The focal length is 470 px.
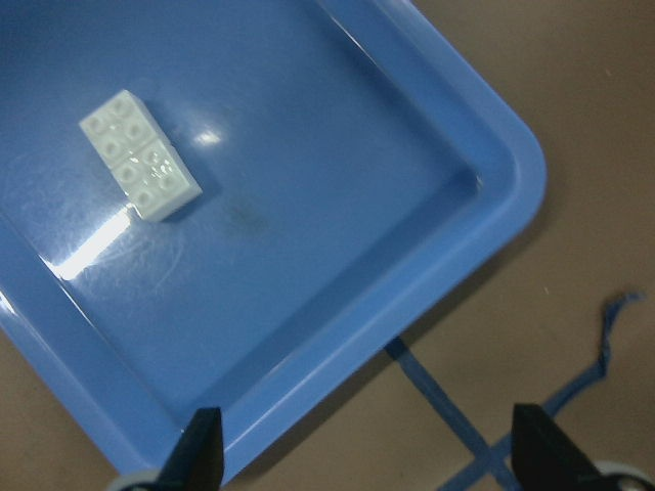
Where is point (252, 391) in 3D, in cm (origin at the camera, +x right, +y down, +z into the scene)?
(-4.4, 8.1, 25.8)

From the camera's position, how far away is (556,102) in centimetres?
25.7

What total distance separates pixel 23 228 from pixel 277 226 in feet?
0.497

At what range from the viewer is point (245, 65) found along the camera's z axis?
0.890ft

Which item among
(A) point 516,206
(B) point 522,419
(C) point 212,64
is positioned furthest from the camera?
(C) point 212,64

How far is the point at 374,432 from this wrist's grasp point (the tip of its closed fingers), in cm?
10.2

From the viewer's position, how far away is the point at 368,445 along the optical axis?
25.2 cm

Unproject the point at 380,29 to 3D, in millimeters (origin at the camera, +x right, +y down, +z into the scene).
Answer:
(24, -112, 247)

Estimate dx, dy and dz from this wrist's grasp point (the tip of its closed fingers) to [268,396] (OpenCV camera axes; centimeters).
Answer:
(-4.5, 2.1, 8.9)

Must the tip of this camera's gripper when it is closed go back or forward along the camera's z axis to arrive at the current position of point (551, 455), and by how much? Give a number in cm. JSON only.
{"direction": "back", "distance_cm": 4.0}

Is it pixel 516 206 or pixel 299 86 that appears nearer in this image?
pixel 516 206

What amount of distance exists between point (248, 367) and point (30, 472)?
0.141 meters

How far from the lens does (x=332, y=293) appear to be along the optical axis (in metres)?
0.259

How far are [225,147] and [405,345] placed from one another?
0.149 m

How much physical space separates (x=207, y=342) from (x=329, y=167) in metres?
0.118

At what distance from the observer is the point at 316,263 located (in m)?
0.260

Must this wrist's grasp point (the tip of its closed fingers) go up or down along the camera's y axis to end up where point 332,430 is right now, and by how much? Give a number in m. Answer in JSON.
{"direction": "down", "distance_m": 0.041}

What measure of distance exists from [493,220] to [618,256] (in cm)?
7.5

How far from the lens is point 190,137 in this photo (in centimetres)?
27.1

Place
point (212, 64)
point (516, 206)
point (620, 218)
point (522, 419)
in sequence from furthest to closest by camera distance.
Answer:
point (212, 64)
point (620, 218)
point (516, 206)
point (522, 419)

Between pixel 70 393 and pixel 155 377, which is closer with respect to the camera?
pixel 70 393

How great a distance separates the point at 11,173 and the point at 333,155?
0.628 ft

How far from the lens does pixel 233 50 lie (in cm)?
27.2

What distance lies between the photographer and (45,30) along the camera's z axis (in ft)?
0.929

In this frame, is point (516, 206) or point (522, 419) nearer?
point (522, 419)

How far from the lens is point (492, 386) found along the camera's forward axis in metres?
0.249

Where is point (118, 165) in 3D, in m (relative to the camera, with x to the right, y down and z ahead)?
(-0.115, -0.041, 0.253)
